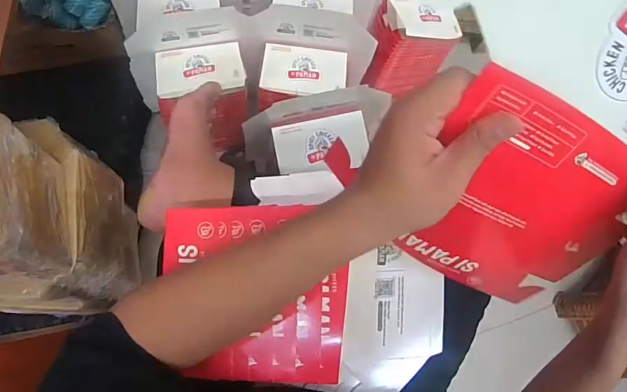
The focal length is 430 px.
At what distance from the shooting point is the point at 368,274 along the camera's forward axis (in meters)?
0.52

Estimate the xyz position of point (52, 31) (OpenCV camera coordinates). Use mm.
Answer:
(-615, -377, 835)

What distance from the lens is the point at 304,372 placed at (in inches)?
15.54

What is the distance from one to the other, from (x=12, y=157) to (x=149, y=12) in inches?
19.53

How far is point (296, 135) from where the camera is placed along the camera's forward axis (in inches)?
31.50

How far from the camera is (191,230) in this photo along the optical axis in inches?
16.80

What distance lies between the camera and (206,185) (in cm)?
56.2

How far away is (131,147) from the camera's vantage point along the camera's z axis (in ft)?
3.27

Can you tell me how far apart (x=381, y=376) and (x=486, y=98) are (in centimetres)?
36.8

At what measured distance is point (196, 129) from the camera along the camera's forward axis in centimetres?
58.3

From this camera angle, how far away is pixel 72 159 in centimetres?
56.7

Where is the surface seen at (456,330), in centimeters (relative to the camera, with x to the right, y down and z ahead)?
(18.7, 17.8, 52.2)

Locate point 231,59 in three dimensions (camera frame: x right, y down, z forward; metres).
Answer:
(-0.160, -0.270, 0.817)

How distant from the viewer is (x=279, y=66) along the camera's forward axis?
0.86m
